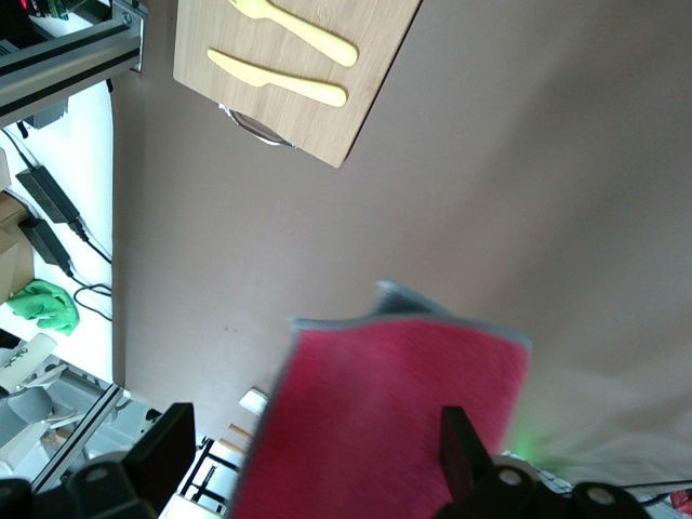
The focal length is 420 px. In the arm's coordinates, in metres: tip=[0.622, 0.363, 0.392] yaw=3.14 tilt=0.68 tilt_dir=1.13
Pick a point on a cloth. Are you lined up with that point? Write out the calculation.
Cloth: at (389, 422)
Going straight down, the gripper lands at: (321, 413)
Error right in the picture ≈ 0.026 m
Error up in the picture ≈ 0.000 m
Picture right, in the arm's axes = (cos(yaw), sin(yaw)) = (cos(3.14), sin(3.14)) = (-1.000, 0.002)
Picture up, in the arm's axes = (-sin(yaw), cos(yaw)) = (-0.002, -1.000)
Move = error right · picture right + error up · picture up = 0.026 · (-1.000, 0.002) + 0.000 · (-0.002, -1.000) = (-0.026, 0.000) m
Goal = tip + move = (0.622, 0.363) + (-0.026, 0.000) = (0.596, 0.363) m
Length of the move = √((-0.026)² + 0.000²) = 0.026 m
Lined up (within 0.02 m)? 0.026 ≥ 0.02, so no
